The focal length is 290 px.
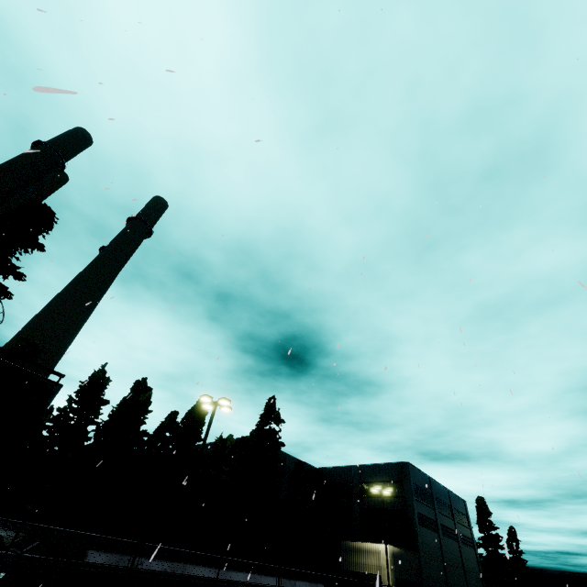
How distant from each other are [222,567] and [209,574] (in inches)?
25.8

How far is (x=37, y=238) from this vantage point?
731 inches

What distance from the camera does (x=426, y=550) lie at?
3703cm

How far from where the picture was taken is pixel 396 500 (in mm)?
39938

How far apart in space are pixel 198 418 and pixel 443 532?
39.6m

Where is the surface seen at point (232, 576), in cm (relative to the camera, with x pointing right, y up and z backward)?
(-205, -951, -986)

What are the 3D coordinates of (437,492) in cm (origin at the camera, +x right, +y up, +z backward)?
(2284, -3154, -4641)

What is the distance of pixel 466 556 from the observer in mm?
45781

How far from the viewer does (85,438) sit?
108 feet

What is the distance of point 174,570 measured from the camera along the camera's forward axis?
343 inches

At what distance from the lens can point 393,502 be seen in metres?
40.1

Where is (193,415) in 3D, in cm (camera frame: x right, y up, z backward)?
(-1163, -1418, -3400)

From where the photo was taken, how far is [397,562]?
1235 inches

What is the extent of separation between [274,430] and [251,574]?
17.6 meters

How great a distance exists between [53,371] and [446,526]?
56944 mm

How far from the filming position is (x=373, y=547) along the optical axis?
31719 millimetres
